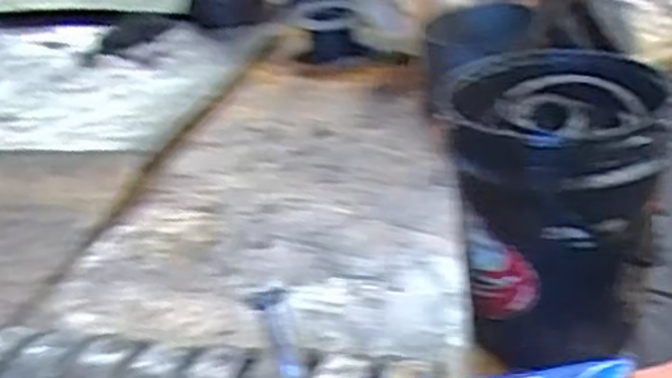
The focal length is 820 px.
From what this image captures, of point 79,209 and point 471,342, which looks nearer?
point 471,342

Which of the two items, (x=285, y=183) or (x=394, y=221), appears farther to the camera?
(x=285, y=183)

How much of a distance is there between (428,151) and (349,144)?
0.195 m

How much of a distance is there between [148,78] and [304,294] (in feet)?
4.759

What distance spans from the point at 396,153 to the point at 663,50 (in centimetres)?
88.9

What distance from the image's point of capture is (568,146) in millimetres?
993

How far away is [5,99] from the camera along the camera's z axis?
2.590 meters

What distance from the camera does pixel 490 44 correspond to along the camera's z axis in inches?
91.86

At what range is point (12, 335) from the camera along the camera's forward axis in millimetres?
1093

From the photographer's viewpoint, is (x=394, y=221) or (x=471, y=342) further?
(x=394, y=221)

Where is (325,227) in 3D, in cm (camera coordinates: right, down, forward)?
(-1.9, 7.7, 161.8)

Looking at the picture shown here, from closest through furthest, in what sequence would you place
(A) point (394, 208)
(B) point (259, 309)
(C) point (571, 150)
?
(C) point (571, 150) < (B) point (259, 309) < (A) point (394, 208)

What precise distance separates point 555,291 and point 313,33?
2000 mm

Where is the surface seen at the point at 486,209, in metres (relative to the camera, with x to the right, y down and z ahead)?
(0.198, 0.027, 1.069)

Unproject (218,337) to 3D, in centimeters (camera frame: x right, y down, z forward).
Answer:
(-18.8, 24.0, 133.7)

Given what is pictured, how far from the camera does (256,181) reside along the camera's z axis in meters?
1.854

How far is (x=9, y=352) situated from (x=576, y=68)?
2.956ft

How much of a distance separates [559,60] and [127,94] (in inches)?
62.29

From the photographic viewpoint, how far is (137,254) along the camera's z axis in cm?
160.5

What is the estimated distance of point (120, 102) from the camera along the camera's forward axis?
2.464 meters

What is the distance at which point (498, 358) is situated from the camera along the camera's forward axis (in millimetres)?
1158

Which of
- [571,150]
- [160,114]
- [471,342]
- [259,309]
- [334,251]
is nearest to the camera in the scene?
[571,150]

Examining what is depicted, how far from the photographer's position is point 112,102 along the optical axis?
247.4 cm
